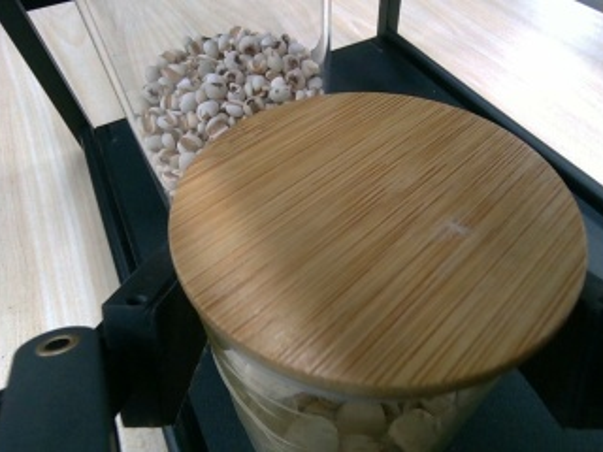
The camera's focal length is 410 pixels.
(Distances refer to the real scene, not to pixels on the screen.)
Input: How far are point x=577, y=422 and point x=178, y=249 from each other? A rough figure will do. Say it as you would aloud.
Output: seventy-seven millimetres
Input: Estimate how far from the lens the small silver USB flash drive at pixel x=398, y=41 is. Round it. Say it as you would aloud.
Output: can't see any small silver USB flash drive
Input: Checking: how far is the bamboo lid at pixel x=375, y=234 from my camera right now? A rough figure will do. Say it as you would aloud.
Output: sixty-eight millimetres
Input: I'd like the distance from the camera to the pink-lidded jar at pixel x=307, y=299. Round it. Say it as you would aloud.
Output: no pink-lidded jar in this image
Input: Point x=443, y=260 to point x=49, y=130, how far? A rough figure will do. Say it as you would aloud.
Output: three hundred seventeen millimetres
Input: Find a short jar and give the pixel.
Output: x=368, y=283
